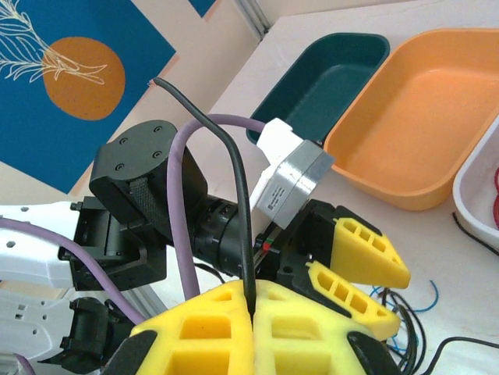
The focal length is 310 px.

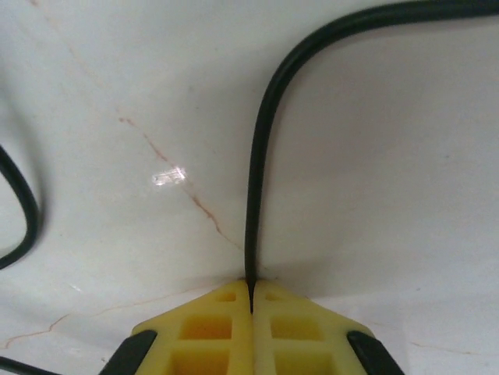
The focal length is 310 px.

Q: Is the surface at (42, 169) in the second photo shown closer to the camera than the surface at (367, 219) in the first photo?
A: Yes
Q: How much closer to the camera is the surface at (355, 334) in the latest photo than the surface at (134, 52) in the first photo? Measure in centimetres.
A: 60.5 cm
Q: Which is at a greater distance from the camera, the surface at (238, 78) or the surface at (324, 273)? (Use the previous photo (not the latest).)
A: The surface at (238, 78)
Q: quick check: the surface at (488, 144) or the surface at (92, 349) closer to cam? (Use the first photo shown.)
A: The surface at (488, 144)
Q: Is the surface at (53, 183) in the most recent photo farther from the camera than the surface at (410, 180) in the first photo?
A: No
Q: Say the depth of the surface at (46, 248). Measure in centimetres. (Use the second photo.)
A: About 9.0 cm
